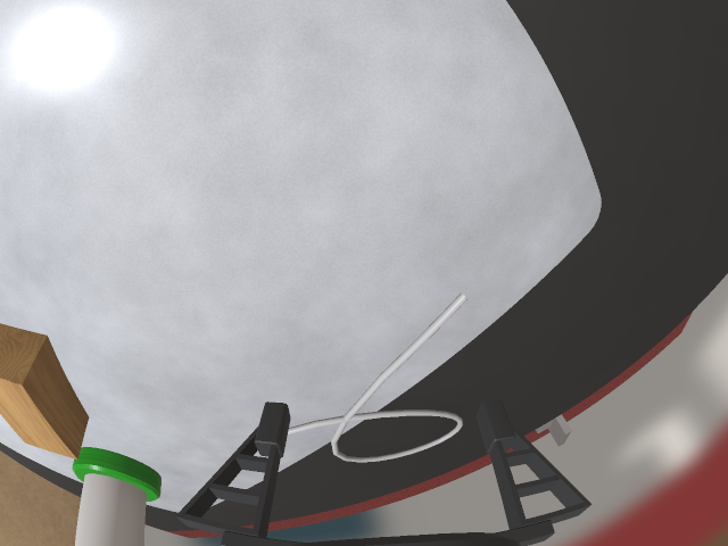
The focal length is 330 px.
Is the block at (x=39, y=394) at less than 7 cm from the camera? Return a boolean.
False
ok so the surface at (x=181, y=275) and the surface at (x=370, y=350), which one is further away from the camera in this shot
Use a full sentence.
Checking the surface at (x=181, y=275) against the surface at (x=370, y=350), the farther from the camera turns out to be the surface at (x=370, y=350).
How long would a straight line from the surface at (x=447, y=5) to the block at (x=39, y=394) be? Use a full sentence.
The distance separating the surface at (x=447, y=5) and the block at (x=39, y=394) is roughly 25.1 cm.
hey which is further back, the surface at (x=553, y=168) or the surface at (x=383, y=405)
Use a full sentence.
Comparing the surface at (x=383, y=405) and the surface at (x=553, y=168), the more distant object is the surface at (x=383, y=405).
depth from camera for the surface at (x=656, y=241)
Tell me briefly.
The surface at (x=656, y=241) is at a depth of 18.8 cm.
